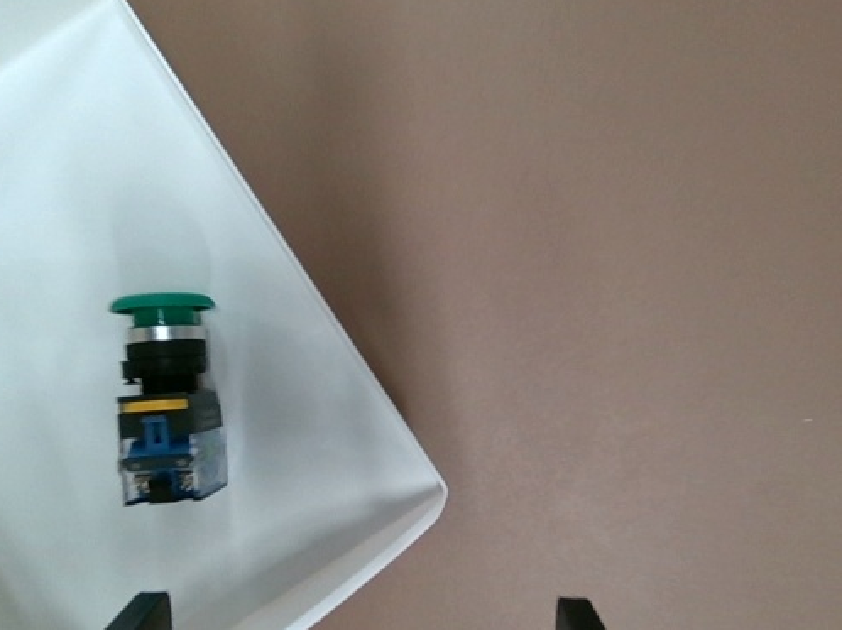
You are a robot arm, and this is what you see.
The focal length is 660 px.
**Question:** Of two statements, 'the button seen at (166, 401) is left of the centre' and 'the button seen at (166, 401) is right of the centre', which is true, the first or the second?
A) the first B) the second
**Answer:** A)

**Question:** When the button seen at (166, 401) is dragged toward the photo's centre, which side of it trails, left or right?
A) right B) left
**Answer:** B)

